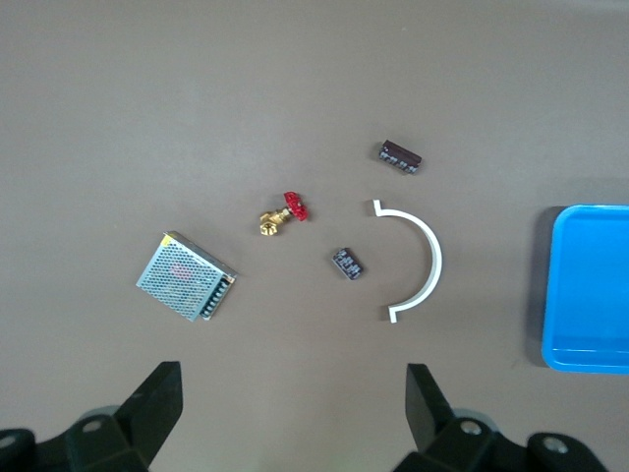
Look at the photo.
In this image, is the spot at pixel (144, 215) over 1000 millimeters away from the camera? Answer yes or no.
No

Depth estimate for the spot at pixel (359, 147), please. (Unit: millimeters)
That's 604 millimeters.

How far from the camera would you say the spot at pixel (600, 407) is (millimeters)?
It's about 635 millimeters away.

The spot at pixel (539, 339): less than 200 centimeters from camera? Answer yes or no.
Yes

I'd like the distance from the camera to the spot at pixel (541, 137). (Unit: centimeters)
I'd estimate 59.0 centimeters.

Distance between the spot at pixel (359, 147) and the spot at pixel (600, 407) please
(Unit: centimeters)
About 59.2 centimeters apart.

